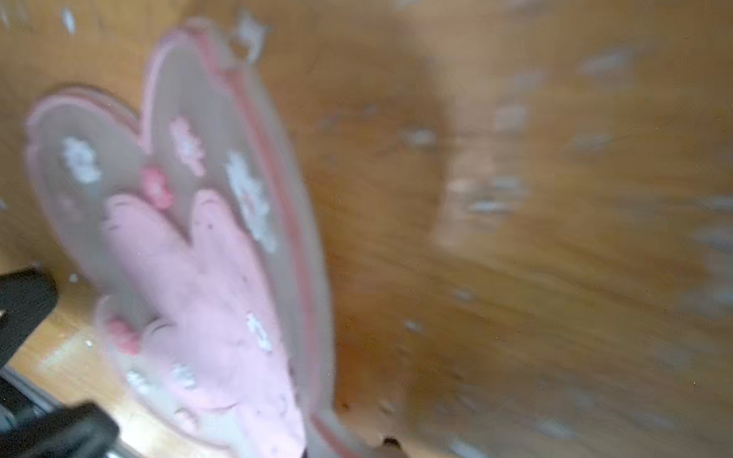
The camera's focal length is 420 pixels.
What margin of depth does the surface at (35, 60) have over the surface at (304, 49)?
2.9 cm
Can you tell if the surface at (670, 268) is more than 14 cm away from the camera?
No
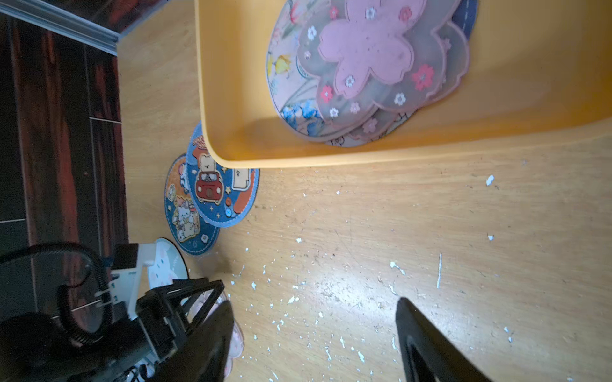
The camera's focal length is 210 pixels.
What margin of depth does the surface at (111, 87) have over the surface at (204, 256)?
18.4 cm
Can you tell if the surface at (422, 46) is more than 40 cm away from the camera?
No
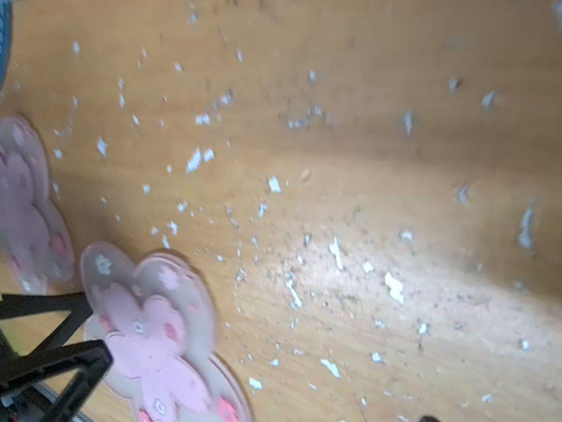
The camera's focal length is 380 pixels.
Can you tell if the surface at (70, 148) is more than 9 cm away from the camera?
Yes
